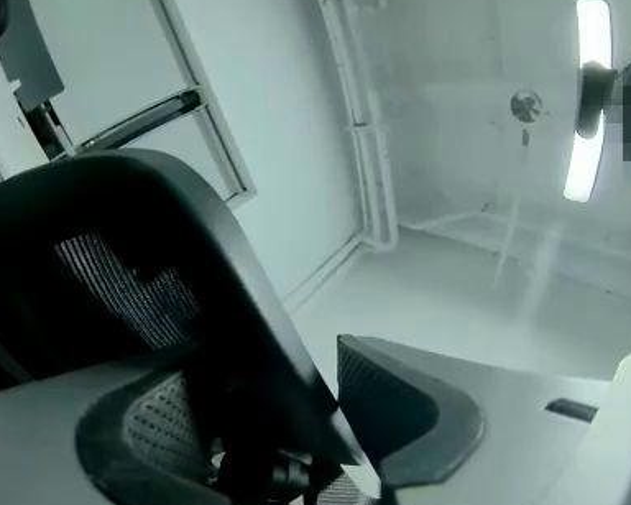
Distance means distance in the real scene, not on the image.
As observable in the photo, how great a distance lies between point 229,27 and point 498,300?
311.0 centimetres

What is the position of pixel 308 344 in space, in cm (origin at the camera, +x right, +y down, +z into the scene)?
(-5.7, 84.1, 224.5)

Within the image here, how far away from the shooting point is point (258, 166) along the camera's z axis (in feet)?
5.394

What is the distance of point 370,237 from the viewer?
2.662 metres

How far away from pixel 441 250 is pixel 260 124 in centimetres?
232.3

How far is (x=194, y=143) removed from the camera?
143.0cm

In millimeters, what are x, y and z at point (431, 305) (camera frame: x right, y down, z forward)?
(1090, 508, 2290)

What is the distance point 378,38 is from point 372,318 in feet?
8.349

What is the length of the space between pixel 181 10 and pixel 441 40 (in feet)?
6.507

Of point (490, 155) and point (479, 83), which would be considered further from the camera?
point (490, 155)

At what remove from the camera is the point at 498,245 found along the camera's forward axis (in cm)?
225.8

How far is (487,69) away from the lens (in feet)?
4.927

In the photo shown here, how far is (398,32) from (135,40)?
2.066 metres

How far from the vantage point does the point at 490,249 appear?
2347 mm

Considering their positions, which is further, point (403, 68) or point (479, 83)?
point (403, 68)

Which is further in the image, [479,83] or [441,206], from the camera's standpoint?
[441,206]

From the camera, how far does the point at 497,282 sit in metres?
2.120

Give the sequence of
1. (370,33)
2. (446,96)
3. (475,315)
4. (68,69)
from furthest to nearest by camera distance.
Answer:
(475,315) → (446,96) → (370,33) → (68,69)

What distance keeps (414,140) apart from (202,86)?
6.881 feet

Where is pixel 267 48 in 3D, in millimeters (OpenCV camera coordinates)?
(-302, -1393, 1345)

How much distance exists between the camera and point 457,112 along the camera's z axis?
6.281 feet

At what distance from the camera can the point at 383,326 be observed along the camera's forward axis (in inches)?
88.38

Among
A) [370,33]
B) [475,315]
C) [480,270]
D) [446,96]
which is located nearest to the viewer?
[370,33]
